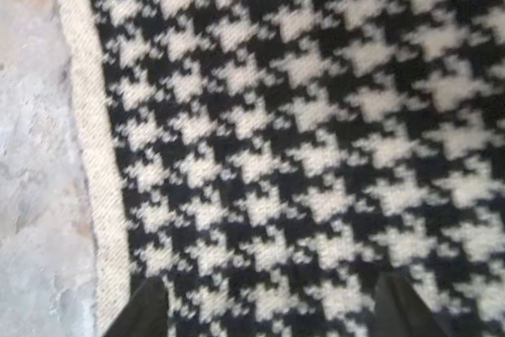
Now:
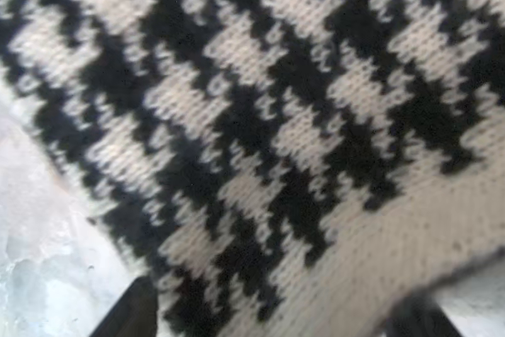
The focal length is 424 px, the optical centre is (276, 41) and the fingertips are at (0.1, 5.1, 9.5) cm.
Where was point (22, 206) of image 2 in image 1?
[60, 253]
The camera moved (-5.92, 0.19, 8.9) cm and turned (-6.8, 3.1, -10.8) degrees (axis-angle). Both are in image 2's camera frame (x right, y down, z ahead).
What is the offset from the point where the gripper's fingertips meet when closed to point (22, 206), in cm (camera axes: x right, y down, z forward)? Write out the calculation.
In image 1: (60, 253)
Lens distortion: small, but non-square pixels can throw off triangulation
Depth ≈ 14.9 cm
Right of the camera ≈ -8.9 cm
Down from the camera ≈ 5.4 cm
Offset = (right, down, depth) − fingertips = (-8.9, 5.4, 14.9) − (0.1, 5.1, 9.5) = (-9.0, 0.3, 5.4) cm
Would closing now pinch that exact spot? no
